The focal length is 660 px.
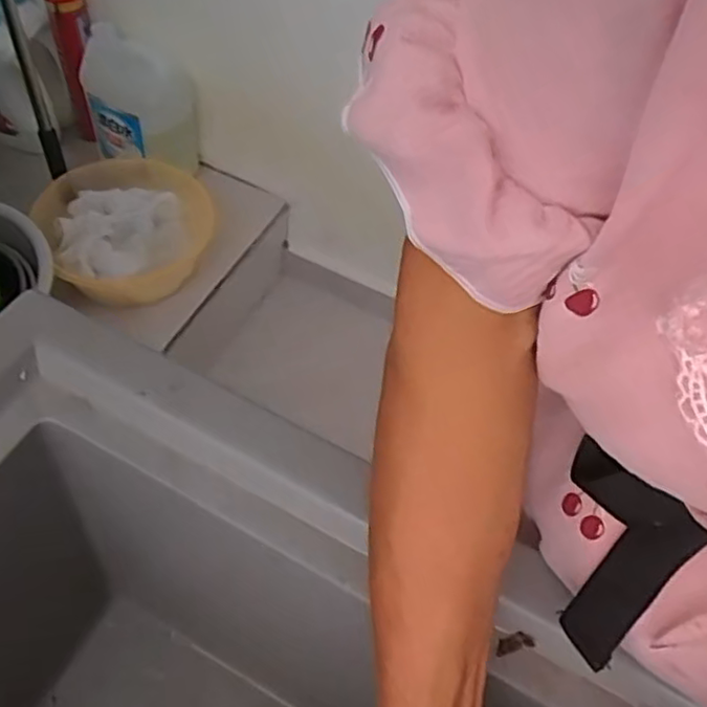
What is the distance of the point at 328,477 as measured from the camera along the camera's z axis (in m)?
0.343

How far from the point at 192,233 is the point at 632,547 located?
0.991 meters

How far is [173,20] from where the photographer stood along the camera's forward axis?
1.041 meters

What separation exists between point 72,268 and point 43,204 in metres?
0.147

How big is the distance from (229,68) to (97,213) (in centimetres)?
33.7

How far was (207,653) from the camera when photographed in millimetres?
487

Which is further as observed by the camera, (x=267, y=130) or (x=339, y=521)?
(x=267, y=130)

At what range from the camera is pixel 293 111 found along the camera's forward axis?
1.164m

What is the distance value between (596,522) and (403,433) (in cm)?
11.0

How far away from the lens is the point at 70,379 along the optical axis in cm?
35.6

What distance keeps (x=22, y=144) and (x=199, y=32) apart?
392 millimetres

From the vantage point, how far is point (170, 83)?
42.73 inches

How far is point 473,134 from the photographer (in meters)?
0.179

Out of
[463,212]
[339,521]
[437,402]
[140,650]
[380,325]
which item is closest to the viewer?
[463,212]

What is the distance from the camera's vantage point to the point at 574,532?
29.4 cm

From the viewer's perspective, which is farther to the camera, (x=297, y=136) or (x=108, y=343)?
(x=297, y=136)

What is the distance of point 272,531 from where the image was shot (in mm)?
330

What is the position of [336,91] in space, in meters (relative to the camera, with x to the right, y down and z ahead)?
(-0.030, -0.460, 1.151)

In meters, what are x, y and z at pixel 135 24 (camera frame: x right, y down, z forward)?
(-0.356, -0.537, 1.053)

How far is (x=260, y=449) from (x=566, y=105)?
0.236 meters

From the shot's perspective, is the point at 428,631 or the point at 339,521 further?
the point at 339,521

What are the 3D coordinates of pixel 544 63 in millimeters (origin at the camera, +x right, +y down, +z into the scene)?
(48, -73, 167)

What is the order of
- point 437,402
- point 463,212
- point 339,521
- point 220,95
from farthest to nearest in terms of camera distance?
1. point 220,95
2. point 339,521
3. point 437,402
4. point 463,212
